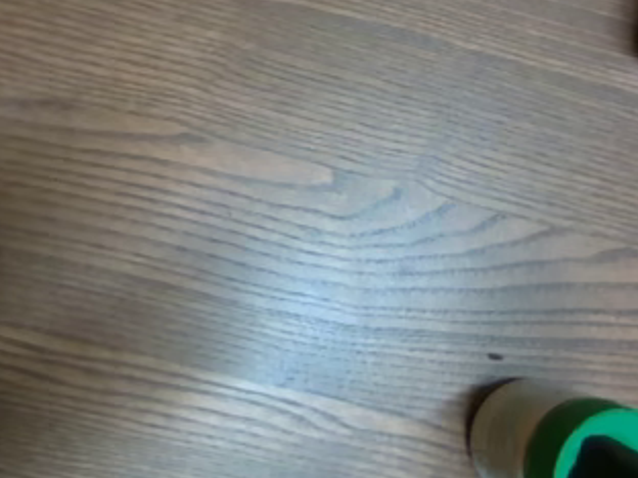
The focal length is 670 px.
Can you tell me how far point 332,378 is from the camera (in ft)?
1.19

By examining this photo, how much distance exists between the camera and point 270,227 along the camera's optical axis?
0.36m

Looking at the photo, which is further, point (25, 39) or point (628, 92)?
point (628, 92)

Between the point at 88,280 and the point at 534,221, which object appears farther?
the point at 534,221

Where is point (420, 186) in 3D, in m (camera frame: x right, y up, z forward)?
(0.056, 0.029, 0.382)

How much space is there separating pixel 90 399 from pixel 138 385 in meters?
0.03

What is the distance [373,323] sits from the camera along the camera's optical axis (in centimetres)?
37.0

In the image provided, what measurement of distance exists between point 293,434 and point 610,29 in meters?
0.30

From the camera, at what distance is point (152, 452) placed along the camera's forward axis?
0.34 metres

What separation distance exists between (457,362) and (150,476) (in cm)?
17.7

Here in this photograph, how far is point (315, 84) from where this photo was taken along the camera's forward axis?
37.3cm

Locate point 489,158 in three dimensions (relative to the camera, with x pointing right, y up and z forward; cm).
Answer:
(9.6, 4.6, 39.2)

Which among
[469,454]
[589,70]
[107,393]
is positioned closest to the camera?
[107,393]

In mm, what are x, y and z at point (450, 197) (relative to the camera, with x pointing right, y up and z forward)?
(73, 24, 385)

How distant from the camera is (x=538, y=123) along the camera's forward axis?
15.75 inches

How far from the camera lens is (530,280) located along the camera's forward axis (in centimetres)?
39.2

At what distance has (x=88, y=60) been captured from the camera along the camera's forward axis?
34.6 centimetres

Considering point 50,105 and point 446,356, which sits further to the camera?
point 446,356

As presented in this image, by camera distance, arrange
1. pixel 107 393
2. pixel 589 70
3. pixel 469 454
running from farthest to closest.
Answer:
1. pixel 589 70
2. pixel 469 454
3. pixel 107 393

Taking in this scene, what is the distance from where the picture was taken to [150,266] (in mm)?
346

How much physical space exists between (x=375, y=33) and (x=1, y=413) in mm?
289

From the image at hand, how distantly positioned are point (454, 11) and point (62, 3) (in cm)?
22.2

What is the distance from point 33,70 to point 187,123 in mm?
86
